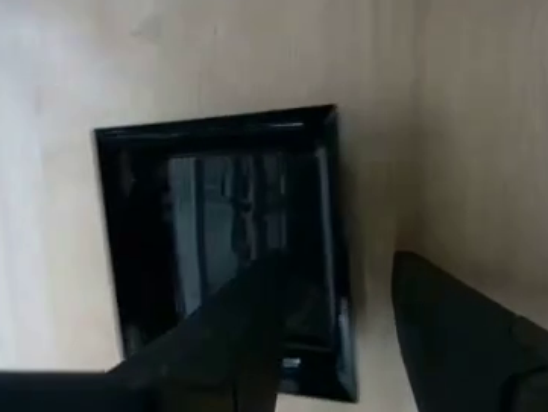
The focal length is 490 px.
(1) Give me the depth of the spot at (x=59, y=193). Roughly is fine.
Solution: Roughly 6 inches
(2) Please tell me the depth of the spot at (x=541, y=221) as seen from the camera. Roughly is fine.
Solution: Roughly 4 inches
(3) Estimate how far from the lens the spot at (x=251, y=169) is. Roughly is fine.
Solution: Roughly 5 inches
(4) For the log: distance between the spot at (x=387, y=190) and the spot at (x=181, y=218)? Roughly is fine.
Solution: Roughly 2 inches
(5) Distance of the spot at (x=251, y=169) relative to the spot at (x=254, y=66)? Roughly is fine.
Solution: Roughly 1 inch
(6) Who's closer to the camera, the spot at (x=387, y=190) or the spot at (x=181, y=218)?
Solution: The spot at (x=387, y=190)
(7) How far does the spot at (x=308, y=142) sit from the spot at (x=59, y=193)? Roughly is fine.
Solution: Roughly 3 inches
